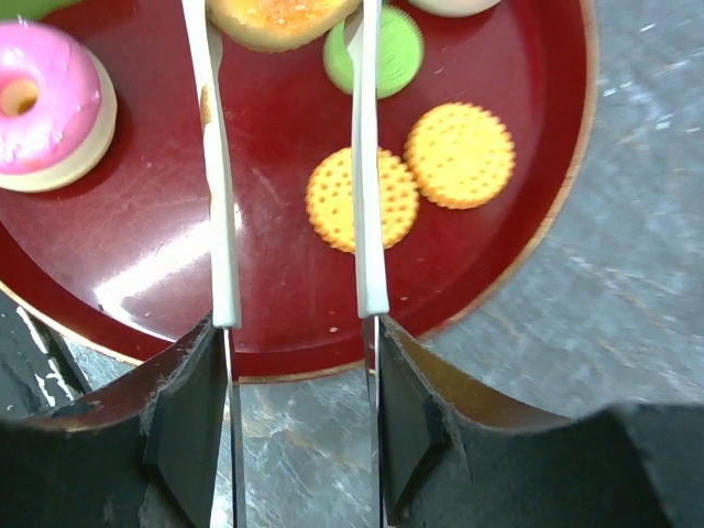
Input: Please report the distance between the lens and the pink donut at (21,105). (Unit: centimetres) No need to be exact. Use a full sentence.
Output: The depth of the pink donut at (21,105) is 19 cm.
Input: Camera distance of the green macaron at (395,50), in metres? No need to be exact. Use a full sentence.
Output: From the viewpoint of this photo, the green macaron at (395,50) is 0.22 m away.
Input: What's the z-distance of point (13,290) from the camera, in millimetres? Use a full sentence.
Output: The camera is separated from point (13,290) by 169 mm.
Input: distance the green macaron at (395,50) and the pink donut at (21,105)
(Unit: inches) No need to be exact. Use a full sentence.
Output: From the green macaron at (395,50) to the pink donut at (21,105) it is 7 in.
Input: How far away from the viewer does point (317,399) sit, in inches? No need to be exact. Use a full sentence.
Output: The distance between the lens and point (317,399) is 8 in.
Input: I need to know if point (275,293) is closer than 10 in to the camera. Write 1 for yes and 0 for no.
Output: 1
